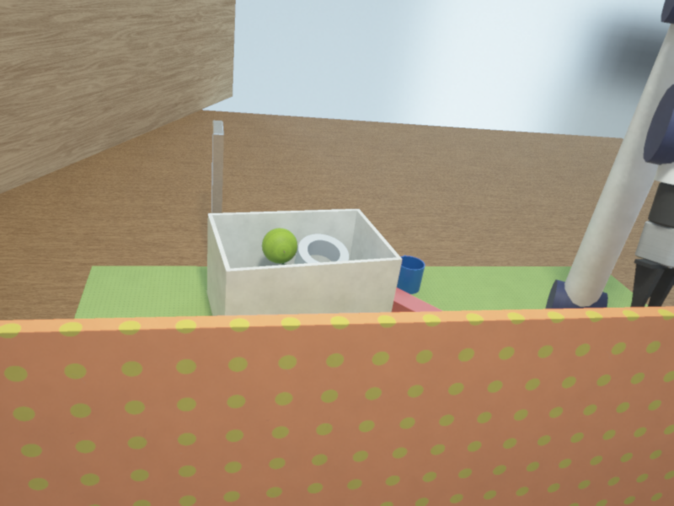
sensor-to-surface at x=337, y=309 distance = 1.20 meters
which farther the surface at x=282, y=303 or the mug at x=410, y=276 = the mug at x=410, y=276
the surface at x=201, y=261 camera range = 2.84 meters
the surface at x=9, y=289 vs the surface at x=405, y=279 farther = the surface at x=9, y=289
more remote of the surface at x=658, y=173 and the surface at x=619, y=165 = the surface at x=619, y=165
